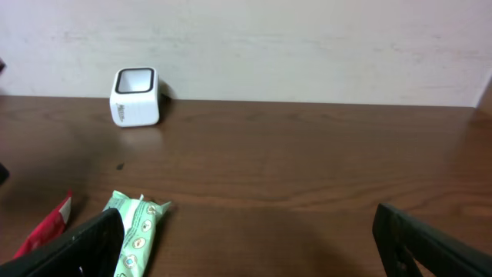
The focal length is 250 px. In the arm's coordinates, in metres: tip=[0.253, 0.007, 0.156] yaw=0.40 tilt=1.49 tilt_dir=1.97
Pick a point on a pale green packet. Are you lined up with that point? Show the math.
Pale green packet: pixel (141, 212)
Going straight down, the gripper lands: below the picture
Error right in the picture ≈ -0.109 m
Error up in the picture ≈ 0.124 m
Picture right, in the arm's axes = (cos(yaw), sin(yaw)) = (cos(0.40), sin(0.40)) = (0.921, 0.389)
Picture up, in the arm's axes = (-sin(yaw), cos(yaw)) = (-0.389, 0.921)
Move = error right * picture right + error up * picture up = -0.109 * (0.921, 0.389) + 0.124 * (-0.389, 0.921) = (-0.149, 0.072) m
Goal = tip + move = (0.253, 0.007) + (-0.149, 0.072) = (0.104, 0.079) m
Distance to move = sqrt((-0.149)^2 + 0.072^2) = 0.165 m
Lined up (within 0.02 m)? 0.165 >= 0.02, so no
